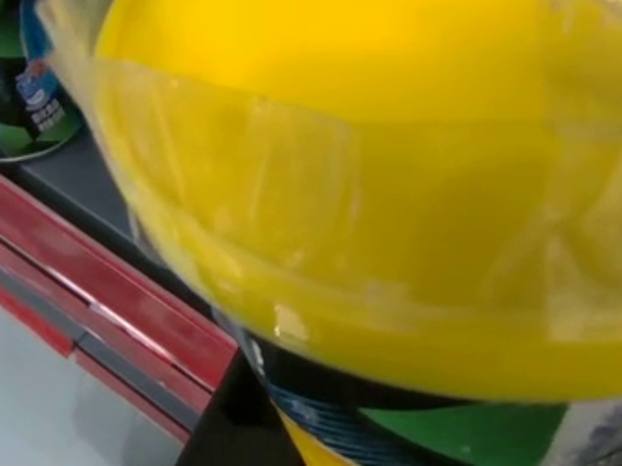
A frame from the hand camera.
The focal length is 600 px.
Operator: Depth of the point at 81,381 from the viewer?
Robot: approx. 46.2 inches
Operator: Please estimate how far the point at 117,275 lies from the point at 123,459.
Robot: approx. 35.8 inches
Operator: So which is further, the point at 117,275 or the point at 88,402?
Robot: the point at 88,402
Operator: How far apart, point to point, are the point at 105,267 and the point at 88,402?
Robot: approx. 37.0 inches
